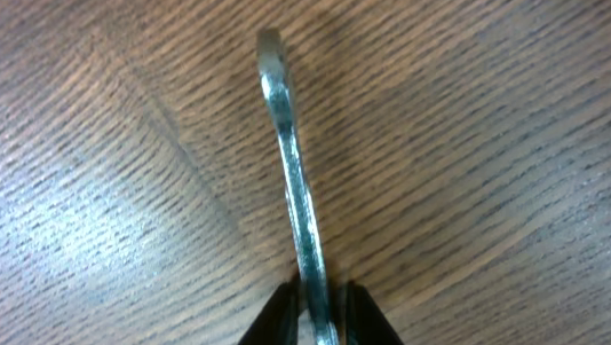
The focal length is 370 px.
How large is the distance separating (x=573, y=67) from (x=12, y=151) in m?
0.136

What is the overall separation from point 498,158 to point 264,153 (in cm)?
5.6

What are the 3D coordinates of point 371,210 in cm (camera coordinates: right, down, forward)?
(1.6, 0.9, 9.2)

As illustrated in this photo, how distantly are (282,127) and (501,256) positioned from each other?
0.211 ft

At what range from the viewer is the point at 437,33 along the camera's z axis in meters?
0.082

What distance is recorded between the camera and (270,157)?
91 mm

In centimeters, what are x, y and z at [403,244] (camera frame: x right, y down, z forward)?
(2.5, 1.8, 9.3)

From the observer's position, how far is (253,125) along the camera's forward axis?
0.089 metres

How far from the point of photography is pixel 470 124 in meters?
0.086

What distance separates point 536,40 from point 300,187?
6.4cm

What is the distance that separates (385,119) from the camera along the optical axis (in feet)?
0.286

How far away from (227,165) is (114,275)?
4.3cm

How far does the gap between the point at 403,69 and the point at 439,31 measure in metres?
0.012

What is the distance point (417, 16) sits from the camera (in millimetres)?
82

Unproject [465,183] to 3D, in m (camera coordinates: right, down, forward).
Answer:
(0.039, 0.003, 0.089)

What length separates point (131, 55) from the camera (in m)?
0.087

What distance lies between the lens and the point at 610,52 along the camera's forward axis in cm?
8.1

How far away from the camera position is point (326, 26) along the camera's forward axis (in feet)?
0.274
